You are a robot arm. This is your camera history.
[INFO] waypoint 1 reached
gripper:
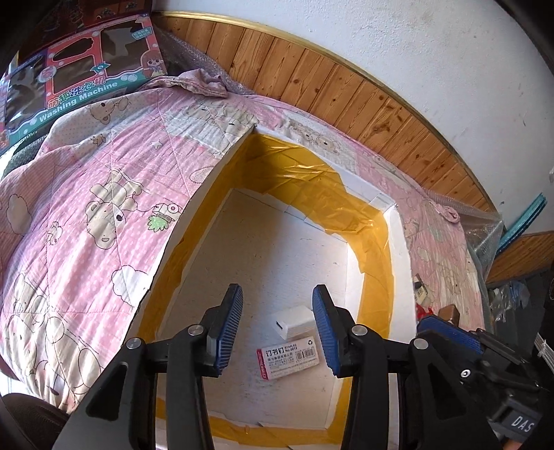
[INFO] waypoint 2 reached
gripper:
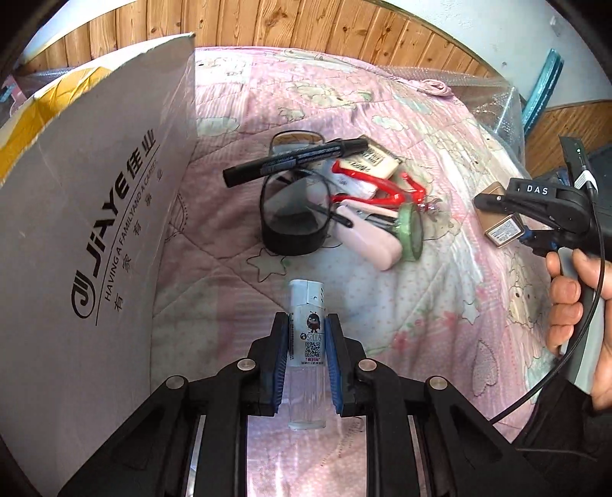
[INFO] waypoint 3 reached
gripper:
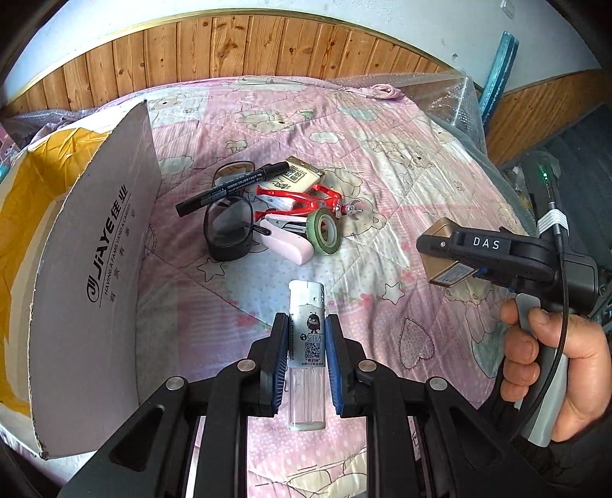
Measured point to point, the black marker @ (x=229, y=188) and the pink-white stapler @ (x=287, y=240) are 8 cm apart.
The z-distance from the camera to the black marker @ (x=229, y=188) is 22 cm.
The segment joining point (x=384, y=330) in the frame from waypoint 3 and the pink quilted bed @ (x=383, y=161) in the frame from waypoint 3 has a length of 29 cm.
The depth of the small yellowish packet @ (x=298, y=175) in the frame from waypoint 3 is 27 cm.
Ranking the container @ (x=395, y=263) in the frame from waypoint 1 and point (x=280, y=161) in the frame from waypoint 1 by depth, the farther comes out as point (x=280, y=161) in the frame from waypoint 1.
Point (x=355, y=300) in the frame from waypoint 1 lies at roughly 27 cm from the camera.
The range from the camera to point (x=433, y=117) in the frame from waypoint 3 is 65 cm.
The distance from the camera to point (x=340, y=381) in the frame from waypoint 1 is 22 cm.
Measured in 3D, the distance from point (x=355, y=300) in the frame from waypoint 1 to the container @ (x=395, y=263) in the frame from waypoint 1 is 8 cm.
